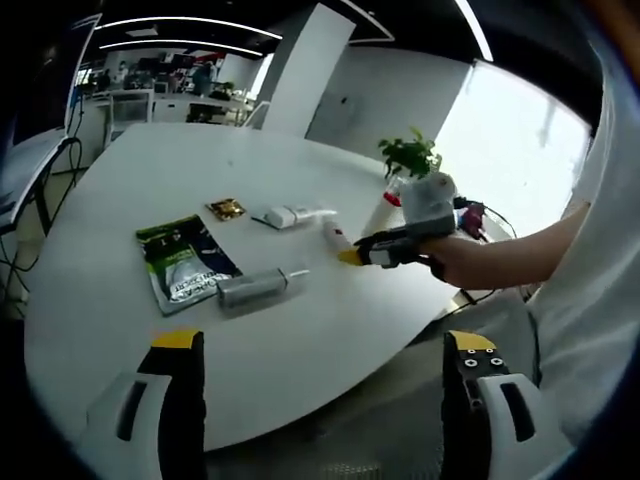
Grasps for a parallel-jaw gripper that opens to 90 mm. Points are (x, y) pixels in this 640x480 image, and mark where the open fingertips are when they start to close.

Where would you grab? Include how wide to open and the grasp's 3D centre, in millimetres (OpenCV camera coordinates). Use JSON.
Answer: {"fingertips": [[262, 315], [269, 267]], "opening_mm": 80, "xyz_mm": [-75, 63, 258]}

